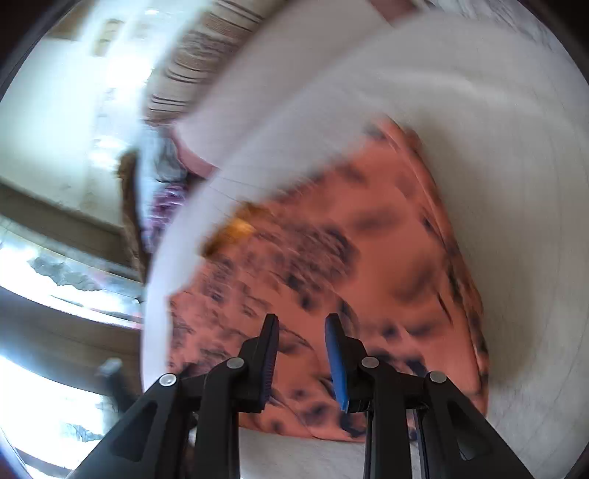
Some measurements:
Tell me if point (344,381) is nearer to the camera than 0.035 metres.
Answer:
no
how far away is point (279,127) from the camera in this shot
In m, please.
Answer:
0.46 metres from the camera.
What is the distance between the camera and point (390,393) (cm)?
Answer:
The camera is 6 centimetres from point (390,393).
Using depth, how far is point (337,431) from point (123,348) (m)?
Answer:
Straight line: 1.38 metres.
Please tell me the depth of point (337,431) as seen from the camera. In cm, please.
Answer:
13 centimetres from the camera.
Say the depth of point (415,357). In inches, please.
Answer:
5 inches.
